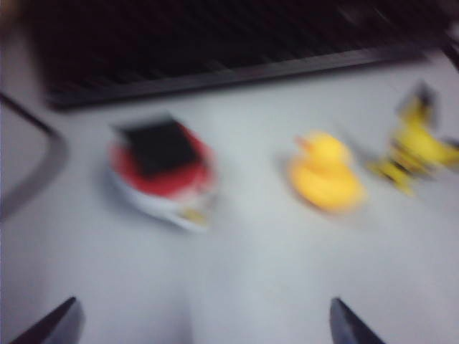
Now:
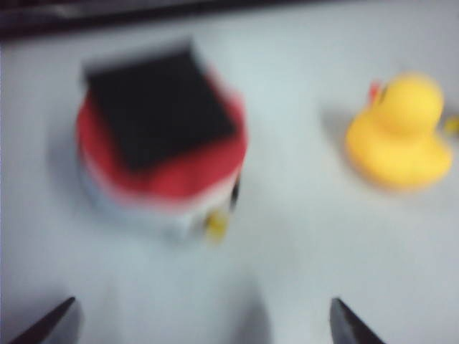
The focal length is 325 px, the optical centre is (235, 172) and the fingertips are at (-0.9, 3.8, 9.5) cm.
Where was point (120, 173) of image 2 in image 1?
[138, 178]
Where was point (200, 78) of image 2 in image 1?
[179, 133]
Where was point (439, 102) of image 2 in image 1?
[343, 149]
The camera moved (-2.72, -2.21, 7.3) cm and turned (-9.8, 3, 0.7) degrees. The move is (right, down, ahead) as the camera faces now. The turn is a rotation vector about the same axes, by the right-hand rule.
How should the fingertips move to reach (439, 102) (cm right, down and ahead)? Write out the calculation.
In image 1: (343, 149)
Lens distortion: small
Corrected for the turn = (343, 149) rotated by (9.8, -3, -0.7) degrees = (326, 91)
Disparity in x = 326 - 439 = -113 px
Pixels from centre = 326 - 235 = 91 px
Depth = (focal length * move right - pixels from centre * move ahead) / disparity = (325 * (-2.72) - 91 * 7.3) / (-113) = (-884 - 664.3) / (-113) = -1548.3 / (-113) = 13.7 cm
Right of the camera = (x - centre x) * depth / focal length = (439 - 235) * 13.7 / 325 = 8.6 cm
Down from the camera = (y - centre y) * depth / focal length = (102 - 172) * 13.7 / 325 = -3.0 cm
From the fingertips = (right, down, depth) - fingertips = (8.6, -3.0, 13.7) - (-0.9, 3.8, 9.5) = (9.5, -6.8, 4.2) cm
Between the fingers? no
